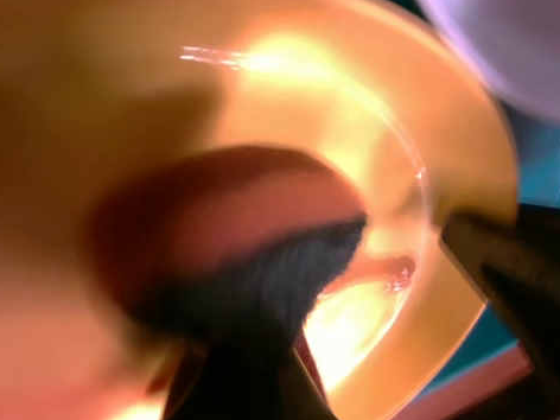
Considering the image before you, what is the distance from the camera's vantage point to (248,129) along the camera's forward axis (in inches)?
3.15

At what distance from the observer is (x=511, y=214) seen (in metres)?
0.096

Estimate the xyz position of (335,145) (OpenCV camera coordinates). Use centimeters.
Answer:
(1.3, -1.5, 9.1)

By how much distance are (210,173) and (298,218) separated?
25 mm

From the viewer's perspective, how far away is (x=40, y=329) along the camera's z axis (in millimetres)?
83

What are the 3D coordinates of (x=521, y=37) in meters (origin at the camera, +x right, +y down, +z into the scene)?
(0.052, -0.037, 0.087)

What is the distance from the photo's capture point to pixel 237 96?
0.074m

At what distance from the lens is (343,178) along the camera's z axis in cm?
9.8

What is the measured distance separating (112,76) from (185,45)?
0.043 ft

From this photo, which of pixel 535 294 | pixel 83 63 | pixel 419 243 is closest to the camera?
pixel 83 63

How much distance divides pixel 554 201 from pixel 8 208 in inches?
6.70

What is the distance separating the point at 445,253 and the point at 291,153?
68 mm

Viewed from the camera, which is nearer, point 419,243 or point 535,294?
point 535,294

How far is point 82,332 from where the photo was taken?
8.8 centimetres

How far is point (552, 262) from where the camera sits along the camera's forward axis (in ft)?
0.280

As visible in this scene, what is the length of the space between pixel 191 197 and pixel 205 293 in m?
0.023

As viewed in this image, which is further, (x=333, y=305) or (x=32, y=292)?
(x=333, y=305)

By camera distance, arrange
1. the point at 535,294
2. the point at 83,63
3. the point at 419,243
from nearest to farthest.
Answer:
the point at 83,63 → the point at 535,294 → the point at 419,243

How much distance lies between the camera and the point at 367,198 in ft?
0.342

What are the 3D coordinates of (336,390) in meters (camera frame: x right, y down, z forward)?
(0.022, 0.071, 0.152)

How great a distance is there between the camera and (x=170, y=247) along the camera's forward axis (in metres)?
0.084

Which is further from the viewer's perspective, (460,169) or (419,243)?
(419,243)

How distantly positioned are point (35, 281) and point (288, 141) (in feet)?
0.201
